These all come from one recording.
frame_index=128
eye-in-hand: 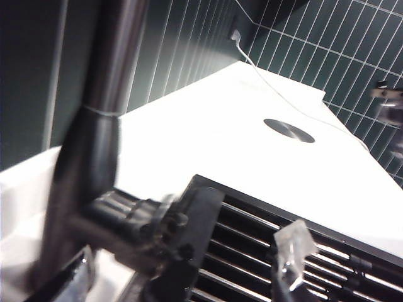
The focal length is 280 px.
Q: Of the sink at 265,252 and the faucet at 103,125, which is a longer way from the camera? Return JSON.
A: {"estimate": "sink"}
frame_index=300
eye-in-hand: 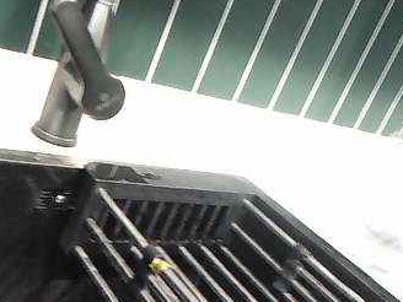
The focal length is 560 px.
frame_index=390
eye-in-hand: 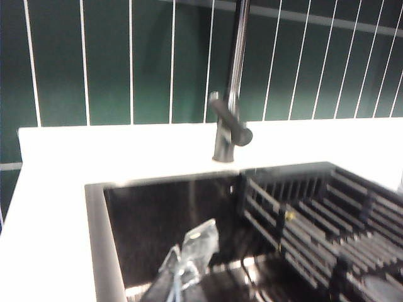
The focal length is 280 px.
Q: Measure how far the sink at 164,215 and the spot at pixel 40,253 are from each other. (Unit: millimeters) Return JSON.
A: {"estimate_mm": 216}
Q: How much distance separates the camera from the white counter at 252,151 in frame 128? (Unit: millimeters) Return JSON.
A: {"estimate_mm": 611}
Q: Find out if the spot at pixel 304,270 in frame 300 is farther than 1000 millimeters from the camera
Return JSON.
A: {"estimate": false}
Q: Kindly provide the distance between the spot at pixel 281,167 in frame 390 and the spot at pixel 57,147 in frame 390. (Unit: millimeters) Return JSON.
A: {"estimate_mm": 410}
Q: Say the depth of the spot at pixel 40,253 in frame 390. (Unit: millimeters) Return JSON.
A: {"estimate_mm": 286}
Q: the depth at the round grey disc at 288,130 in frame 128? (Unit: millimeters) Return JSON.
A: {"estimate_mm": 883}
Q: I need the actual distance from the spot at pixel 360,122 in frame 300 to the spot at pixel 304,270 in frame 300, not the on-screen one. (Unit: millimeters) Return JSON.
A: {"estimate_mm": 505}
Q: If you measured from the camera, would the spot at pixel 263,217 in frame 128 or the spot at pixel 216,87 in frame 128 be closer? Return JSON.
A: {"estimate": "spot at pixel 263,217 in frame 128"}
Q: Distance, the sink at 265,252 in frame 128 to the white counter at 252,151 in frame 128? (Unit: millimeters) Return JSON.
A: {"estimate_mm": 251}
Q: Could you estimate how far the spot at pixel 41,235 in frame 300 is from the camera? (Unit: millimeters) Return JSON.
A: {"estimate_mm": 506}
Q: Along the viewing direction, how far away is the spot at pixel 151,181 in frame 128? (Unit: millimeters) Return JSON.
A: {"estimate_mm": 380}
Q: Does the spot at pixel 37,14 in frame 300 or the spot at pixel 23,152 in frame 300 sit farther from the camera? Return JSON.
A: {"estimate": "spot at pixel 37,14 in frame 300"}
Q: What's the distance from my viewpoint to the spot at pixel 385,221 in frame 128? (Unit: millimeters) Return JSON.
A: {"estimate_mm": 519}
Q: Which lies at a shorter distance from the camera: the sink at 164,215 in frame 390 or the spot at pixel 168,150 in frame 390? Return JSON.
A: {"estimate": "sink at 164,215 in frame 390"}
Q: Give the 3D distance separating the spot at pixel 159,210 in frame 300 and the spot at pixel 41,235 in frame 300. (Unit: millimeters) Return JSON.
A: {"estimate_mm": 116}
